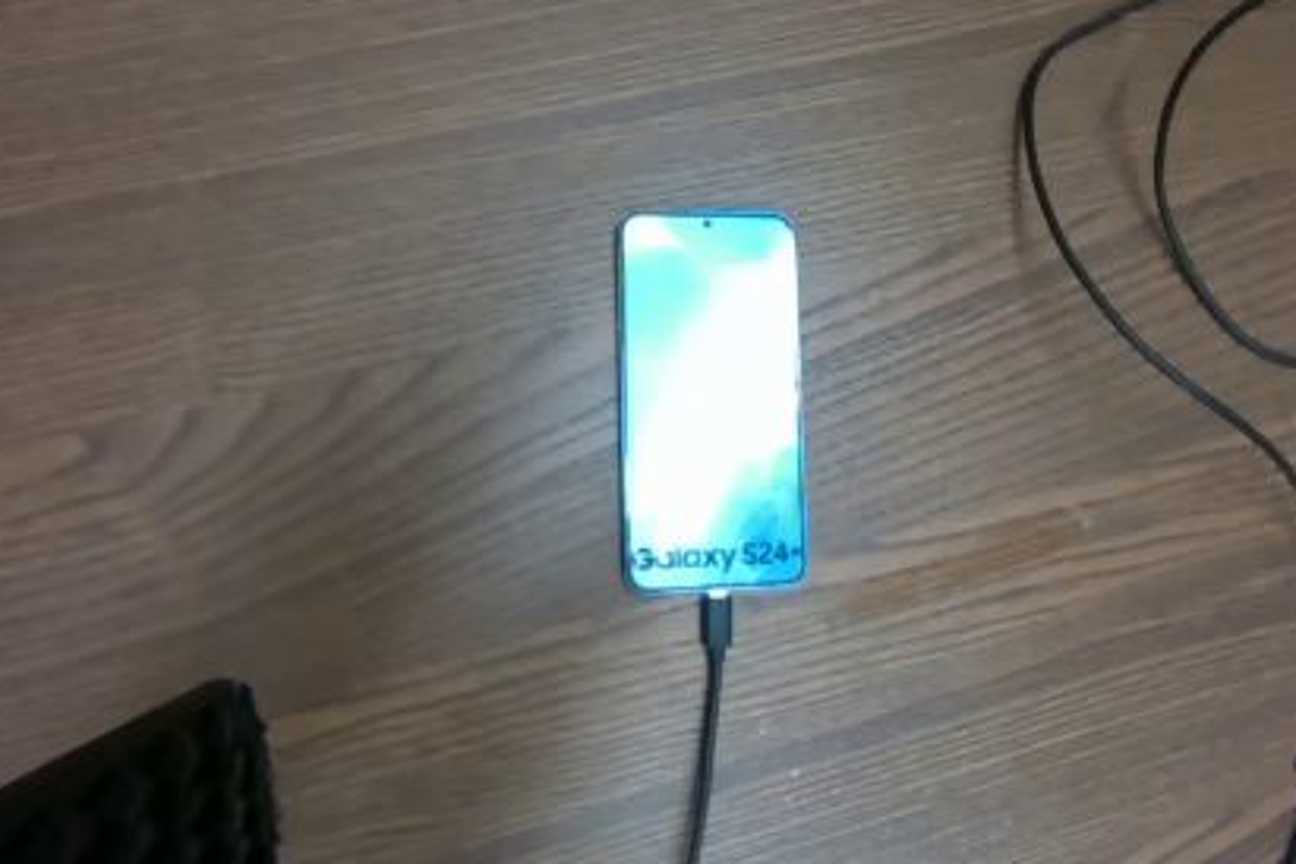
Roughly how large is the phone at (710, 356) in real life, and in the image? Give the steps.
Physical size ≈ 15.7 cm
Opposite edges: (708, 211), (715, 586)
Apparent size = √((715 - 708)² + (586 - 211)²) = 375 px
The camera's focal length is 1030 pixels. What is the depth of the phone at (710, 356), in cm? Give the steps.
Distance = focal length · physical size / apparent size = 1030 · 15.7 / 375 = 43.1 cm
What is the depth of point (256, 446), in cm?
40.0
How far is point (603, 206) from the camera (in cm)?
43.9
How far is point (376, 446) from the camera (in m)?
0.409
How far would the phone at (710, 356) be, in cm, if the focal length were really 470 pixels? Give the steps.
Distance = focal length · physical size / apparent size = 470 · 15.7 / 375 = 19.7 cm
